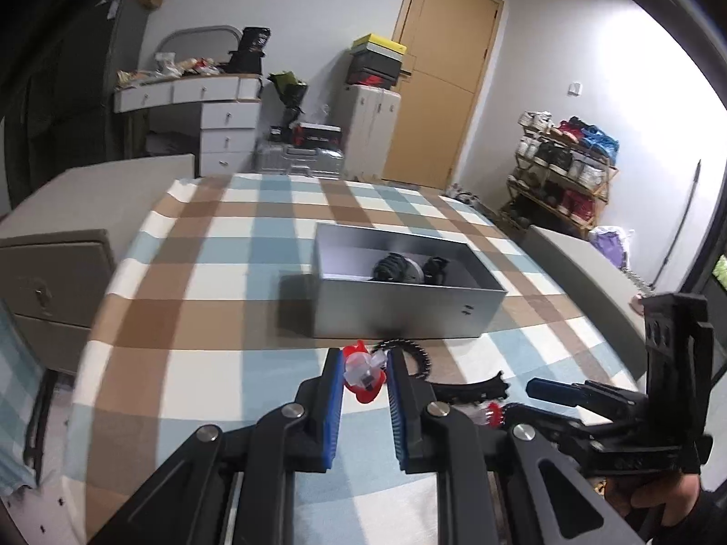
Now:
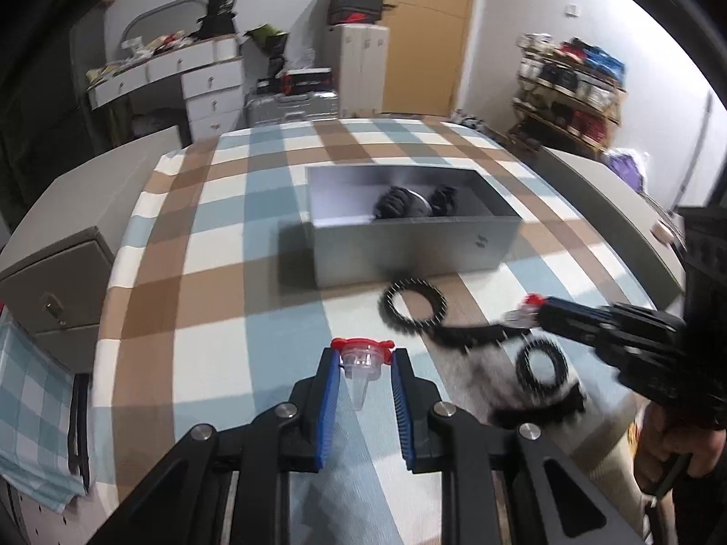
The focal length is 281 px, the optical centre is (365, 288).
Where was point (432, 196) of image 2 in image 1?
[425, 265]
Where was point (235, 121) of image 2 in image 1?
[243, 163]
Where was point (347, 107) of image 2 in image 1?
[349, 169]
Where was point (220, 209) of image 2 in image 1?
[226, 245]
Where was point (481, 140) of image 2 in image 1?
[474, 216]
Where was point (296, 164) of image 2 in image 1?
[301, 217]
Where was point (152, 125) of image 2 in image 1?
[165, 147]
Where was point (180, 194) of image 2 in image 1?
[189, 223]
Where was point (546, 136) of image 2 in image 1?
[536, 214]
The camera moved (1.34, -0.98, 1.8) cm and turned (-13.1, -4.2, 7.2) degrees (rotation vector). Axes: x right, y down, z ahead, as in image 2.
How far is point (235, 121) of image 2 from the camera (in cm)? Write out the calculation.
Same point in image 1: (243, 163)
Lens distortion: too large to triangulate
Depth by eye ≈ 128.1 cm
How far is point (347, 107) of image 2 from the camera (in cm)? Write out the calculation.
Same point in image 1: (349, 169)
Lens distortion: too large to triangulate
Depth by eye ≈ 140.5 cm
